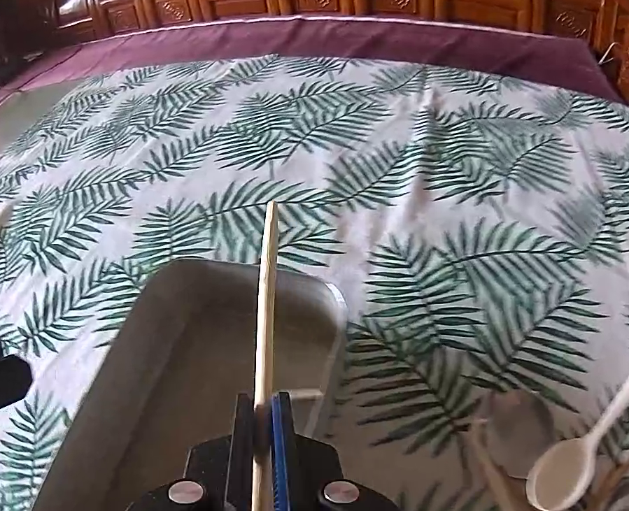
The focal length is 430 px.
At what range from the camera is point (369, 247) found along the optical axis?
12.68 inches

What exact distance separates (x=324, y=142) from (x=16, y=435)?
0.375 metres

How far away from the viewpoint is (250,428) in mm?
100

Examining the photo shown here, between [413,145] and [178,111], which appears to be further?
[178,111]

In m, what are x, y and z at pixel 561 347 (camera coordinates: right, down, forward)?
(0.167, 0.056, 0.250)

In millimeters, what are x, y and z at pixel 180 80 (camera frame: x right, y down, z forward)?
(-191, -265, 584)

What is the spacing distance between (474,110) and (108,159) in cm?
42.4

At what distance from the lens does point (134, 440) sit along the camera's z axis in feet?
0.753

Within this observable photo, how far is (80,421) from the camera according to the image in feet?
0.624

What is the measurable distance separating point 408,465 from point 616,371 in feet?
0.528

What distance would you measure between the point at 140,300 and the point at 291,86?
14.94 inches

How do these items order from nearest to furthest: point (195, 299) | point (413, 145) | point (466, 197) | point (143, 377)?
point (143, 377), point (195, 299), point (466, 197), point (413, 145)

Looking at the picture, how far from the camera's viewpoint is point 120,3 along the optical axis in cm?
123.4

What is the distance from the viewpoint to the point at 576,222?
1.063 feet

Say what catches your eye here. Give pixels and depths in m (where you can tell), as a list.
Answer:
- pale chopstick (268, 306)
- leaf-print tabletop (474, 222): 0.332 m

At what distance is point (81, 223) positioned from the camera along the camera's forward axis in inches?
14.98

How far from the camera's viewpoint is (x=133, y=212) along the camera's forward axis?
1.248 feet

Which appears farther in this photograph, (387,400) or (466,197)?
(466,197)
